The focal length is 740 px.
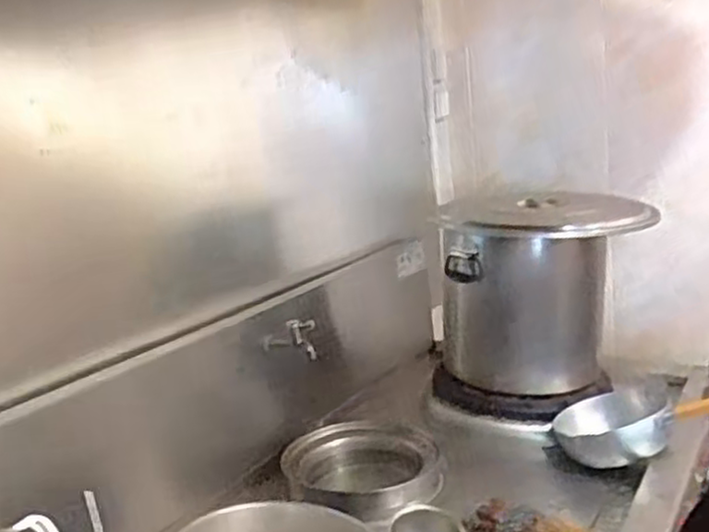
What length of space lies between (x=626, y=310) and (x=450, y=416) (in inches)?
33.16

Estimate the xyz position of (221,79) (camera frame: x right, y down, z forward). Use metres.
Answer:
(-0.300, -0.418, 1.652)

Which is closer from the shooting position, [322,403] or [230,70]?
[230,70]

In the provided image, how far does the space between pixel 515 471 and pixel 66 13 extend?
1314mm

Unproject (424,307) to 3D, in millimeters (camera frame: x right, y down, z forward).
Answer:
(203, 120, 2187)

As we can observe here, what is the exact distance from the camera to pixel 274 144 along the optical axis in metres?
1.92

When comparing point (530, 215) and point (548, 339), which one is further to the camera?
point (548, 339)

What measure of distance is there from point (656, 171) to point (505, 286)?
0.70 metres

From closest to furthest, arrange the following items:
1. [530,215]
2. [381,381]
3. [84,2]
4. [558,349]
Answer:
[84,2] → [530,215] → [558,349] → [381,381]

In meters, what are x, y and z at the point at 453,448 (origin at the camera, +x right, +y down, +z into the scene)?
(0.210, 0.388, 1.597)

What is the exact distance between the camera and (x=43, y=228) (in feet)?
5.48

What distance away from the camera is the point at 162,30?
61.37 inches

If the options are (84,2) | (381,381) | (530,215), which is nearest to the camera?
(84,2)

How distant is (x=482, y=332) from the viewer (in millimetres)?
1800

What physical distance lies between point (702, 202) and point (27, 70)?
178.6cm

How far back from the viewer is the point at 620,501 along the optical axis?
1.34m

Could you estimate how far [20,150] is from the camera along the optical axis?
151.1 centimetres

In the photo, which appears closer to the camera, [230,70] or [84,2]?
[84,2]

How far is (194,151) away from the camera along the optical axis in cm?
174.5

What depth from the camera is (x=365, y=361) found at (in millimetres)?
2030

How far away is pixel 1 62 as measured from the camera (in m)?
1.35

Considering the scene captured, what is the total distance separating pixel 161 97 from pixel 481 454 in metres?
1.03

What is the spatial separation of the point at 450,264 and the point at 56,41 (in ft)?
3.14
